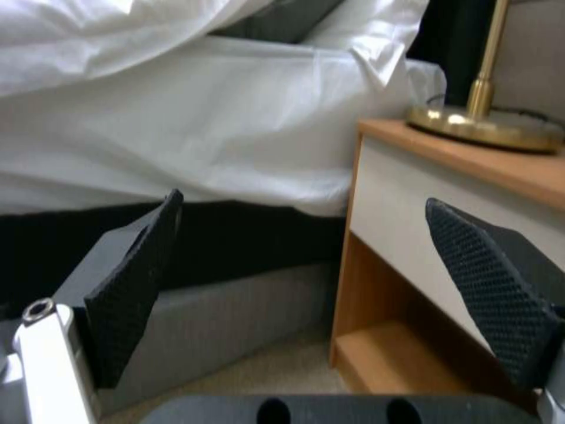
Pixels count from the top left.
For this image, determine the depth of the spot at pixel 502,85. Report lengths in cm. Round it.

I'd estimate 61 cm.

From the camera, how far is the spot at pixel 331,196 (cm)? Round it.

Around 57 cm.

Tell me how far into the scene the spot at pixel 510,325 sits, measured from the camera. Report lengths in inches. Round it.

I'd say 3 in.

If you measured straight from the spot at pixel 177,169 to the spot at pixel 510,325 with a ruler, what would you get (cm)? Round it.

Roughly 44 cm.

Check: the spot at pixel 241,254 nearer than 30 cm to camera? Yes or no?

no

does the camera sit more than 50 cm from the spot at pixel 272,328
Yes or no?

yes

